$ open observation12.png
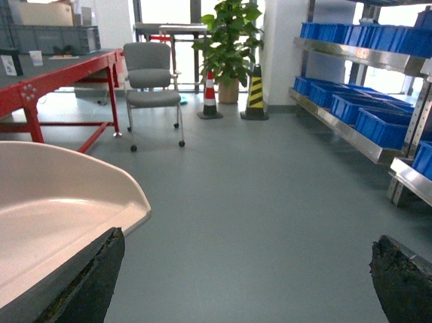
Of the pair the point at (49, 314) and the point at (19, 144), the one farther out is the point at (19, 144).
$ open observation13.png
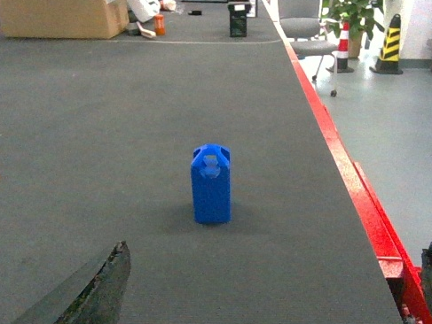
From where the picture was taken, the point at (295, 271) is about 37.1 centimetres away.
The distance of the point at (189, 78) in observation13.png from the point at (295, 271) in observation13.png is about 76.1 centimetres.
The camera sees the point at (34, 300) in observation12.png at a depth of 6.6 centimetres.
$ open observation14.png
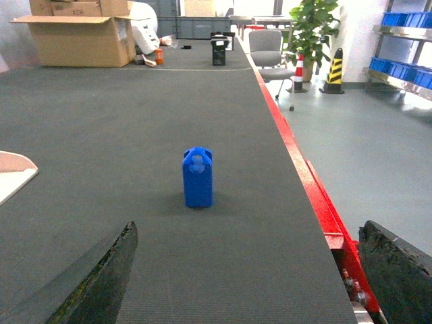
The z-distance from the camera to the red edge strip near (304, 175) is 54.6 centimetres.
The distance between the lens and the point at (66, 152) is 61.8 centimetres.
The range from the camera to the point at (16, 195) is 47.3 centimetres.
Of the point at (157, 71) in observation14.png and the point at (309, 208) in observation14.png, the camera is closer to the point at (309, 208) in observation14.png.
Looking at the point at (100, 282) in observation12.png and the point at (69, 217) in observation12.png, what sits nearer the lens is the point at (100, 282) in observation12.png.
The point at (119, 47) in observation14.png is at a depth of 144.3 centimetres.
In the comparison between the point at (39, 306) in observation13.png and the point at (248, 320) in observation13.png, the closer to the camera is the point at (39, 306) in observation13.png.
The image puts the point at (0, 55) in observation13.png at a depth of 130.2 centimetres.
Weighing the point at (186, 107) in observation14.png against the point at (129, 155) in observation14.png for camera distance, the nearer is the point at (129, 155) in observation14.png.
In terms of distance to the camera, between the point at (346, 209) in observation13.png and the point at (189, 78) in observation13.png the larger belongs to the point at (189, 78) in observation13.png.
